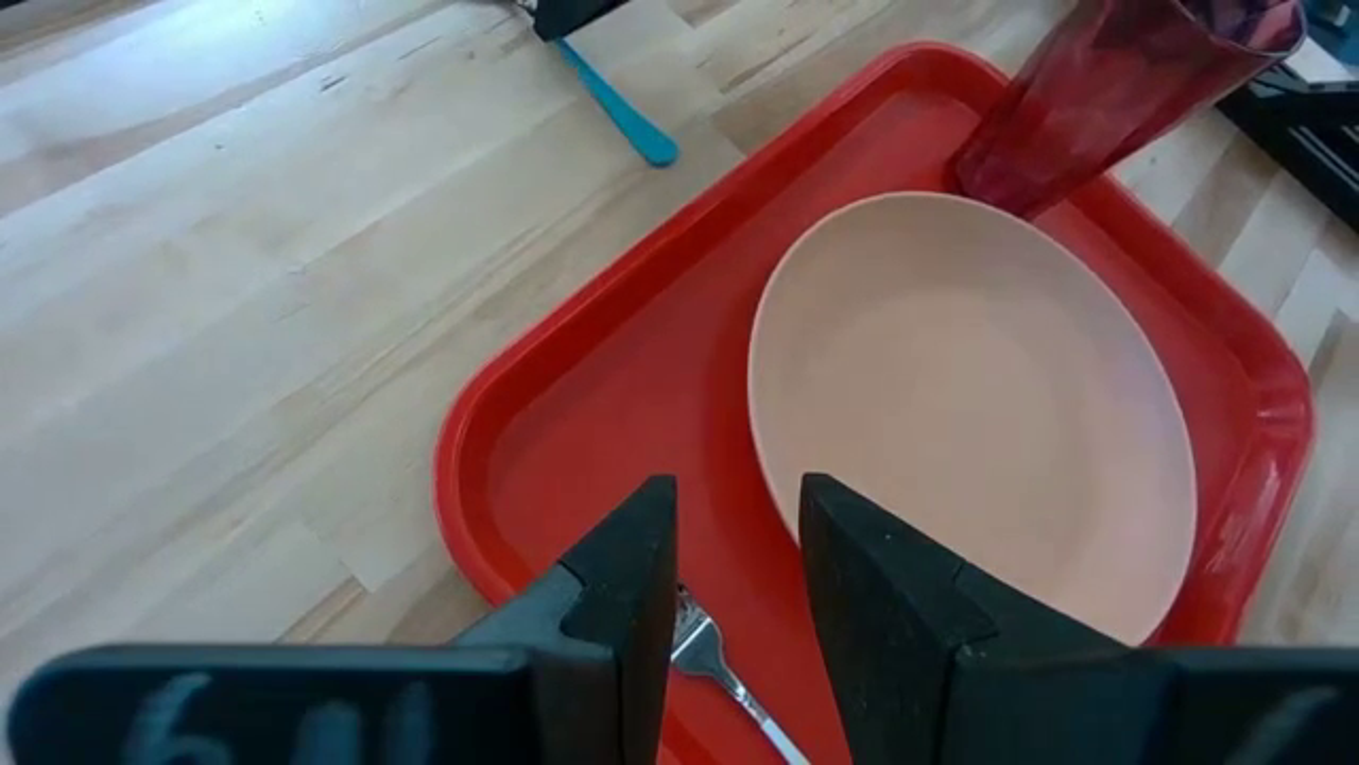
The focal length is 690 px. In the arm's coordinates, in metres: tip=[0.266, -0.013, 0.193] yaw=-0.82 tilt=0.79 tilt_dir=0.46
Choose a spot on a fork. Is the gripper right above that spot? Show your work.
Fork: at (695, 649)
Where the gripper would land: (575, 616)
Gap right in the picture ≈ 0.052 m
Gap up in the picture ≈ -0.012 m
Picture right, in the arm's axes = (cos(yaw), sin(yaw)) = (cos(-0.82), sin(-0.82)) = (0.682, -0.731)
Picture up, in the arm's axes = (-sin(yaw), cos(yaw)) = (0.731, 0.682)
Move = gap right × picture right + gap up × picture up = 0.052 × (0.682, -0.731) + (-0.012) × (0.731, 0.682) = (0.027, -0.046) m
New position = tip + move = (0.266, -0.013) + (0.027, -0.046) = (0.293, -0.059) m
Length of the move = √(0.027² + (-0.046)²) = 0.053 m
Lined up (within 0.02 m)? 0.053 ≥ 0.02, so no
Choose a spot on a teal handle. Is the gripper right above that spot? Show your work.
Teal handle: at (652, 145)
Where the gripper would land: (575, 616)
Gap right in the picture ≈ 0.026 m
Gap up in the picture ≈ 0.252 m
Picture right, in the arm's axes = (cos(yaw), sin(yaw)) = (cos(-0.82), sin(-0.82)) = (0.682, -0.731)
Picture up, in the arm's axes = (-sin(yaw), cos(yaw)) = (0.731, 0.682)
Move = gap right × picture right + gap up × picture up = 0.026 × (0.682, -0.731) + 0.252 × (0.731, 0.682) = (0.202, 0.153) m
New position = tip + move = (0.266, -0.013) + (0.202, 0.153) = (0.468, 0.140) m
Length of the move = √(0.202² + 0.153²) = 0.253 m
Lined up (within 0.02 m)? 0.253 ≥ 0.02, so no
